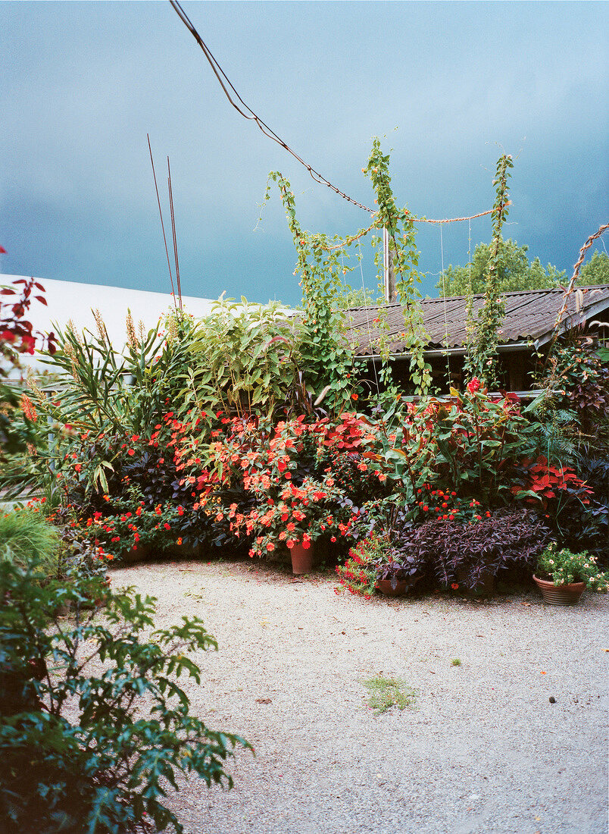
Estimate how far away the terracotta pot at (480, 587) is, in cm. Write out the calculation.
Edges: (458, 585), (494, 585)
Physical size ≈ 21.7 cm
Size in pixels = 494 - 458 = 36 px
Focal length ≈ 560 px
Distance = focal length · physical size / size in pixels = 560 · 21.7 / 36 = 337.6 cm
